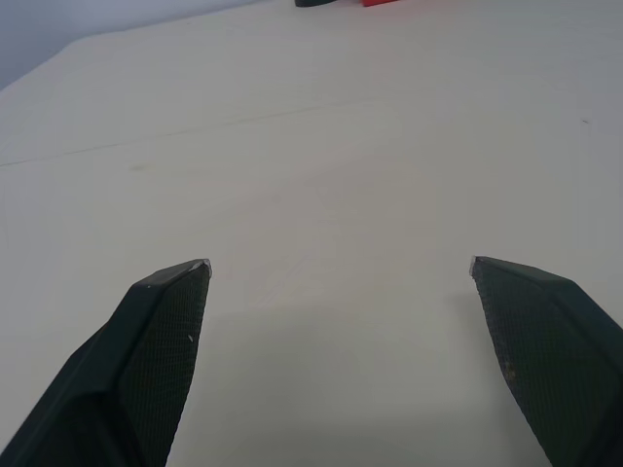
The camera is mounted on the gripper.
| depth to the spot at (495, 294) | 9.0 cm |
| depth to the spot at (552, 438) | 6.9 cm |
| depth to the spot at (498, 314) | 8.8 cm |
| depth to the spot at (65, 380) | 5.8 cm |
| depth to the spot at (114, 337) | 6.3 cm |
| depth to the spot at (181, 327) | 8.0 cm |
